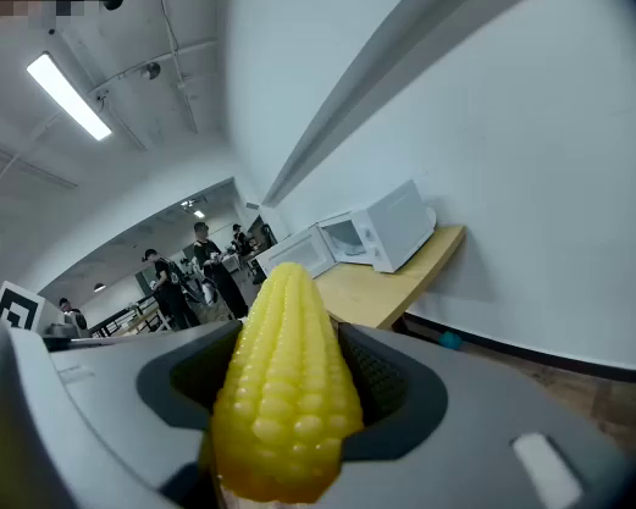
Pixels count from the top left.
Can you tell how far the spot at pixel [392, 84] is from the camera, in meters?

The camera is 0.557 m from the spot at pixel [392, 84].

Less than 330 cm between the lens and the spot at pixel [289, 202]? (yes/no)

Yes

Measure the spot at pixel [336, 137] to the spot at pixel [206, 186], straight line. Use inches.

Roughly 96.3 in in a straight line.

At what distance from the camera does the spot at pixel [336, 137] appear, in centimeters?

About 98.5 cm from the camera.

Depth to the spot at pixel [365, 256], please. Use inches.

Close to 31.5 in.

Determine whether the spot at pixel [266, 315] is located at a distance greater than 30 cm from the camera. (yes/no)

No

